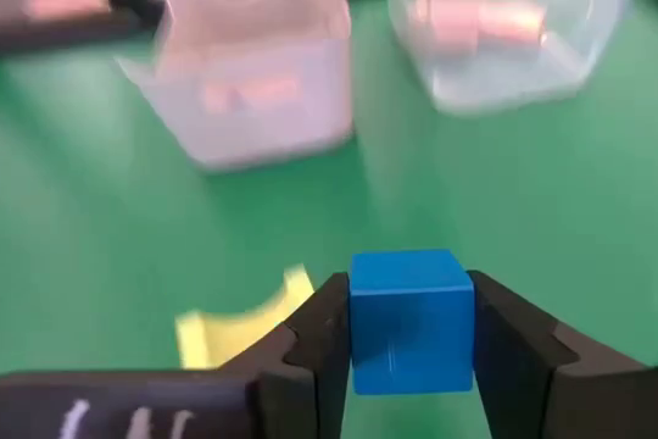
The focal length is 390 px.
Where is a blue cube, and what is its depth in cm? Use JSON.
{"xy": [411, 320], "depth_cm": 8.9}
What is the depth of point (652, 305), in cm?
18.2
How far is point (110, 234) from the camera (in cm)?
25.1
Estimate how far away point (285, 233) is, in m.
0.24
